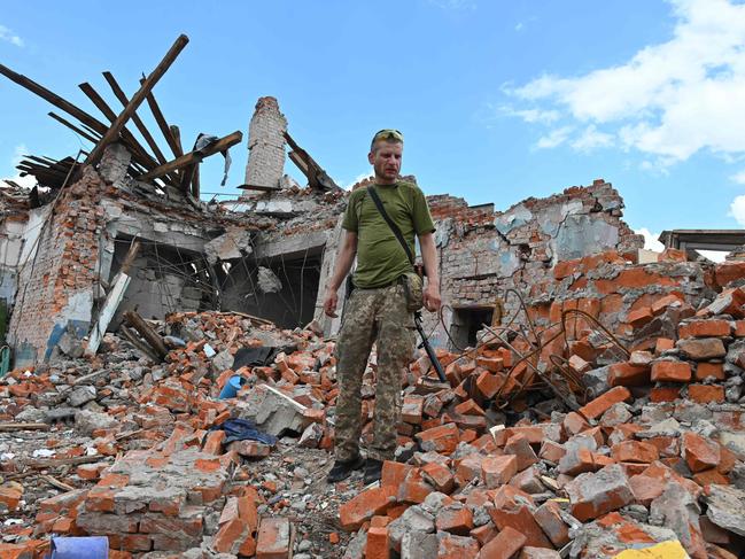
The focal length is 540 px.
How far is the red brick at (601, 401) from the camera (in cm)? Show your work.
Edge pixels: (582, 416), (628, 389)
Physical span ≈ 26.4 cm
Apparent span = √((628 - 582)² + (416 - 389)²) = 53 px
Depth = focal length × physical span / apparent span = 540 × 26.4 / 53 = 269.0 cm
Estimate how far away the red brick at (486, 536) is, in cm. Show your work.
Edge pixels: (474, 539), (495, 524)
Physical span ≈ 8.2 cm
Apparent span = √((495 - 474)² + (539 - 524)²) = 26 px
Depth = focal length × physical span / apparent span = 540 × 8.2 / 26 = 170.3 cm
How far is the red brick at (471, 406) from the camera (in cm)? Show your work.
Edge pixels: (454, 410), (484, 411)
Physical span ≈ 18.2 cm
Apparent span = √((484 - 454)² + (411 - 410)²) = 30 px
Depth = focal length × physical span / apparent span = 540 × 18.2 / 30 = 327.6 cm
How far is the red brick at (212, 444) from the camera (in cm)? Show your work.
Edge pixels: (216, 430), (211, 454)
Physical span ≈ 15.1 cm
Apparent span = √((216 - 211)² + (454 - 430)²) = 25 px
Depth = focal length × physical span / apparent span = 540 × 15.1 / 25 = 326.2 cm
